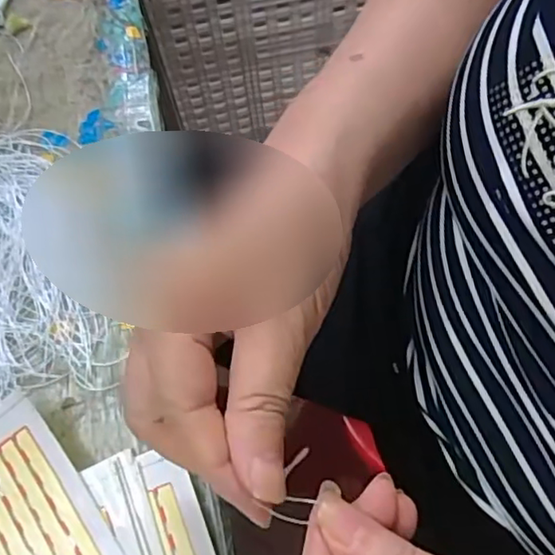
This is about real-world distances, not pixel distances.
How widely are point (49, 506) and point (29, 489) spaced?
0.044 feet

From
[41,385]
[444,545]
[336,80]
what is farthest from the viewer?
[444,545]

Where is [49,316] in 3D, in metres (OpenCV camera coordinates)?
(-0.127, 0.022, 0.333)

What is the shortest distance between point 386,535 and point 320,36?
23.54 inches

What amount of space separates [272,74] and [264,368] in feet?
1.946

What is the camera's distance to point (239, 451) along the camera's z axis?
187 millimetres

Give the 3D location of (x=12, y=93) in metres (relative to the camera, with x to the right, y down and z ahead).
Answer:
(-0.185, -0.128, 0.405)

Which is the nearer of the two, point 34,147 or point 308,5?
point 34,147

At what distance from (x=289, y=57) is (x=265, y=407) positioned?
23.13 inches

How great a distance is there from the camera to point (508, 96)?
0.201 metres

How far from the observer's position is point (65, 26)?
43.0 centimetres

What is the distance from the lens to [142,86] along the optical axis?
401 mm

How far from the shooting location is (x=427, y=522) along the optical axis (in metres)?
0.438

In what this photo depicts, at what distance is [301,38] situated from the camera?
673 millimetres

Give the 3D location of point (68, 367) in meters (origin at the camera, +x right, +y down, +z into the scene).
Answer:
(-0.112, 0.048, 0.321)

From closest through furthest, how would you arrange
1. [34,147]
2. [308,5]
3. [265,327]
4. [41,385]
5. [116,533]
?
[265,327] → [116,533] → [41,385] → [34,147] → [308,5]

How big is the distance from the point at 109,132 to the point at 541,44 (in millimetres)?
275

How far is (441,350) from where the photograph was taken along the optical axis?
0.288 m

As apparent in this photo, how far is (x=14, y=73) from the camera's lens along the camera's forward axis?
410mm

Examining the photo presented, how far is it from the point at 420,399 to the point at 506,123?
0.158m

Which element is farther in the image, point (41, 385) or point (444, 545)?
point (444, 545)

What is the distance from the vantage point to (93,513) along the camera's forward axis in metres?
0.283

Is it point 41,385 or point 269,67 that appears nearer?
point 41,385
